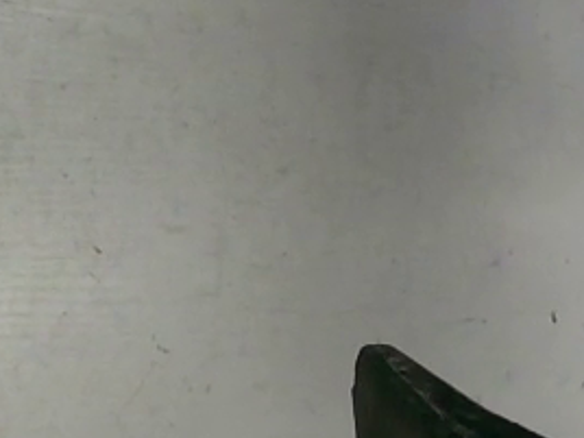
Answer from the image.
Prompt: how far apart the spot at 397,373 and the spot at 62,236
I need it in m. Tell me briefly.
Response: 0.233 metres or so.

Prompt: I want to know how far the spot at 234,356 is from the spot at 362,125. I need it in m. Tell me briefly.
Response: roughly 0.126 metres

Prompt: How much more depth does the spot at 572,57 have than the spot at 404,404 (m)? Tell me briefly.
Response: It's 0.387 metres deeper.

